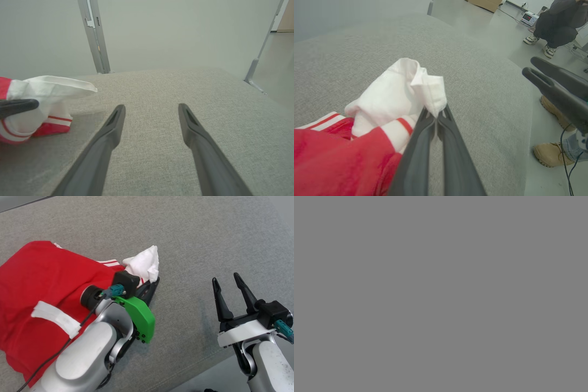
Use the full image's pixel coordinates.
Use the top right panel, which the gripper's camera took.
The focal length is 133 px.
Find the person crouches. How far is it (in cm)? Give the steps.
Pixel: (559, 24)
Edges: (548, 9), (576, 35)
Size in the image = √((576 − 548)² + (35 − 9)²) = 38 px
True size ≈ 42.6 cm
Depth = focal length × true size / size in the image = 133 × 42.6 / 38 = 149.1 cm
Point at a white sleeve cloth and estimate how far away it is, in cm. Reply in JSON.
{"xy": [399, 92], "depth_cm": 13.1}
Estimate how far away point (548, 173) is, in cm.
59.1
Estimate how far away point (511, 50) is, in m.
1.52
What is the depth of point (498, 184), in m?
0.18
